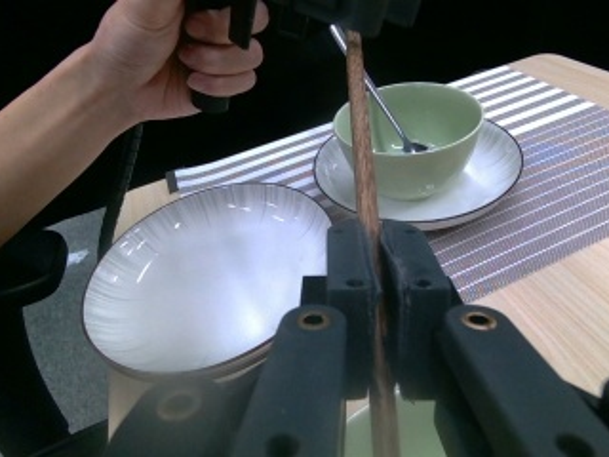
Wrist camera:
the saucer at (474, 179) z distance from camera: 366 millimetres.
camera range to pixel (145, 265): 333 millimetres.
estimated depth of pixel (461, 120): 352 millimetres.
pixel (568, 183) depth: 345 millimetres.
distance from camera to pixel (27, 419): 433 millimetres.
